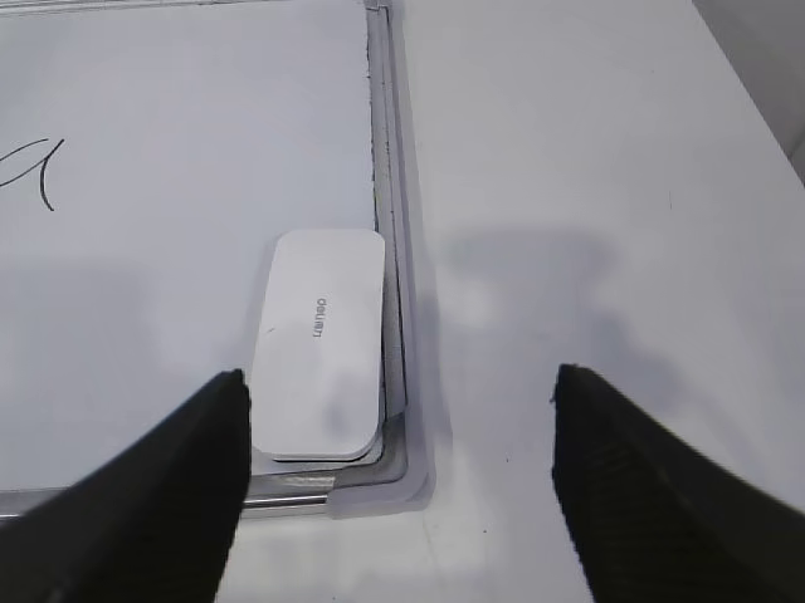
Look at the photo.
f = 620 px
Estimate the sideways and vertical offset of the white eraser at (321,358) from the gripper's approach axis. left by 3.6 centimetres, down by 8.7 centimetres
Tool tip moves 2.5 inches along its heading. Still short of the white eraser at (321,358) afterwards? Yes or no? yes
